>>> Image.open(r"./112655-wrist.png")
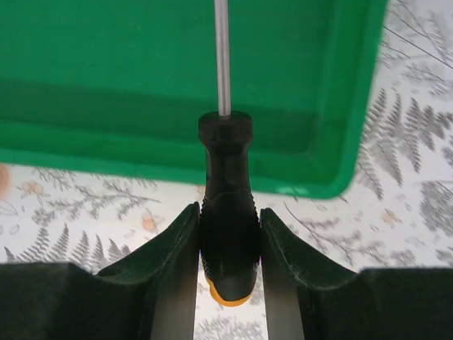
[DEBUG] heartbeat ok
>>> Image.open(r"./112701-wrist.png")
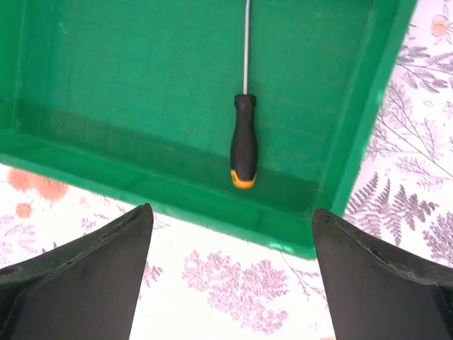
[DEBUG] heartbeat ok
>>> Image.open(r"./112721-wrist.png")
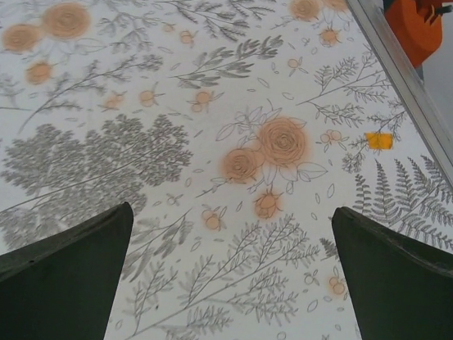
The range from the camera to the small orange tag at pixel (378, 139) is 27.8cm.
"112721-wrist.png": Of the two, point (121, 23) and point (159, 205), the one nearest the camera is point (159, 205).
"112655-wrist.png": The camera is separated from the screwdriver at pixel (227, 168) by 12.1cm.
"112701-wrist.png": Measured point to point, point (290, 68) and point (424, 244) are 21.1cm apart.
